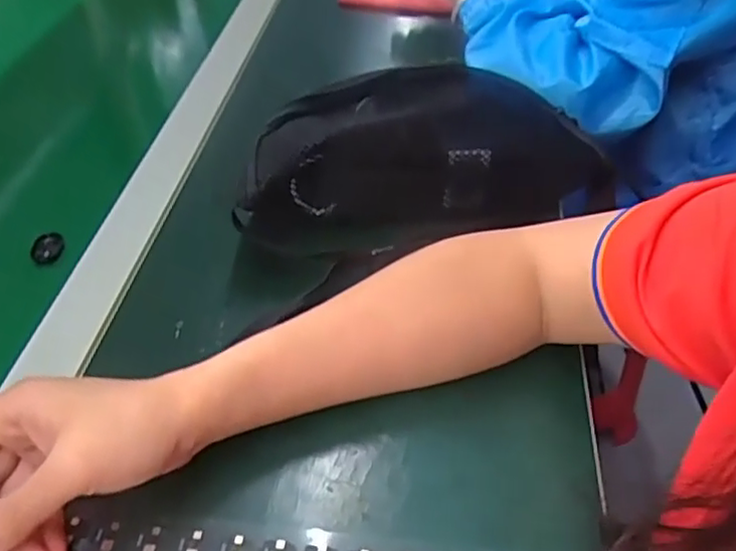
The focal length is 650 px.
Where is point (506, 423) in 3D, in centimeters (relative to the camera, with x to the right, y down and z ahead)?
(7.9, 8.4, 37.1)

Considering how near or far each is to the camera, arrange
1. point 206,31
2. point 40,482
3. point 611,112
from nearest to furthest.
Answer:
point 40,482, point 611,112, point 206,31

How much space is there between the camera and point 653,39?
1.818ft

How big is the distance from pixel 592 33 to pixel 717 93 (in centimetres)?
19.2

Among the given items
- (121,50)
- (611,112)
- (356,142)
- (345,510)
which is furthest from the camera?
(121,50)

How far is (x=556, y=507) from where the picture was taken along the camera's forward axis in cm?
33.5

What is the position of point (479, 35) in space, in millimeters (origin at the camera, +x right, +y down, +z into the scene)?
(111, -239, 650)

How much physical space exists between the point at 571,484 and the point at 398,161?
240 mm

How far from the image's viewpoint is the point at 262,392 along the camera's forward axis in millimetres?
333

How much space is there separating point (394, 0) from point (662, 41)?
0.36 meters

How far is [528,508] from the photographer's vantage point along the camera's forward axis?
335 millimetres

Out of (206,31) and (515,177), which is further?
(206,31)

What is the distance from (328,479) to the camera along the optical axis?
0.34m

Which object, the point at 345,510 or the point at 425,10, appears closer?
the point at 345,510

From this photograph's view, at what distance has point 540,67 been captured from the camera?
0.59 metres

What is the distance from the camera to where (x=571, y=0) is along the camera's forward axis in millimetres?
600

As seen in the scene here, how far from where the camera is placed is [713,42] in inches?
24.05

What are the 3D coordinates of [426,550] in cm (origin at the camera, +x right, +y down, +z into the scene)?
(2.9, 13.5, 32.0)

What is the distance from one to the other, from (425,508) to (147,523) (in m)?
0.14

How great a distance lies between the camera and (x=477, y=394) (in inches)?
15.12

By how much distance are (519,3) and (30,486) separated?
0.56 meters

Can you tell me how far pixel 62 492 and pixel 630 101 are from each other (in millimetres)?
527
